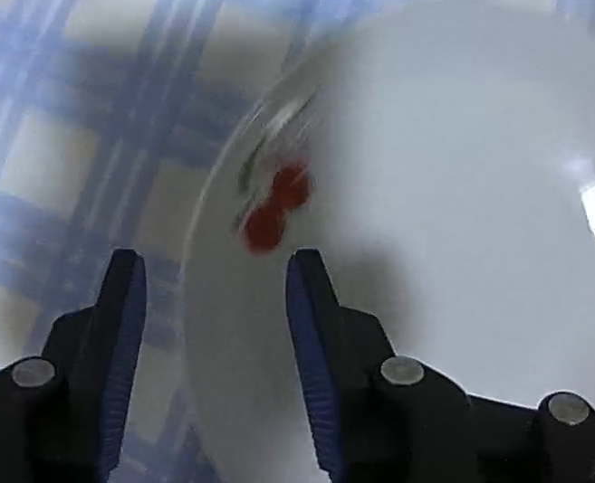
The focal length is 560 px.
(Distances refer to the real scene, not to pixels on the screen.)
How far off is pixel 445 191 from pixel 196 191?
0.079 m

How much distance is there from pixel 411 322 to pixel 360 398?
0.093 meters

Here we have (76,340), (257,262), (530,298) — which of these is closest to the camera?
(76,340)

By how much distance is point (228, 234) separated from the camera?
152mm

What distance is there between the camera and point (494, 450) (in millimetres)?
77

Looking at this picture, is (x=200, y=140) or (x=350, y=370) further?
(x=200, y=140)

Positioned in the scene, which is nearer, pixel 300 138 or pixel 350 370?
pixel 350 370

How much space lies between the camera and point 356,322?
0.329 feet

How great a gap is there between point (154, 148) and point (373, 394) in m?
0.117

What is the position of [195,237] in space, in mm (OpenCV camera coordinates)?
(-27, -1, 145)

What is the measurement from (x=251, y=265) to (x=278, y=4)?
0.089m

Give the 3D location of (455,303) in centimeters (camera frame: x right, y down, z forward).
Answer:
(5.1, 2.1, 17.5)

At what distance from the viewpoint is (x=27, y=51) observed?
0.164 metres

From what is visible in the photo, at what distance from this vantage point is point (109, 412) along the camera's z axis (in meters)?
0.077

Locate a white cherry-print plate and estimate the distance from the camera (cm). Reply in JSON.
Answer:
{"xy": [452, 214], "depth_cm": 17.6}

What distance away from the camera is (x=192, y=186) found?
0.171 meters

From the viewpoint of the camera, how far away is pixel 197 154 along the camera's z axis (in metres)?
0.172

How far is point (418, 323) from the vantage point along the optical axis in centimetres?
17.3
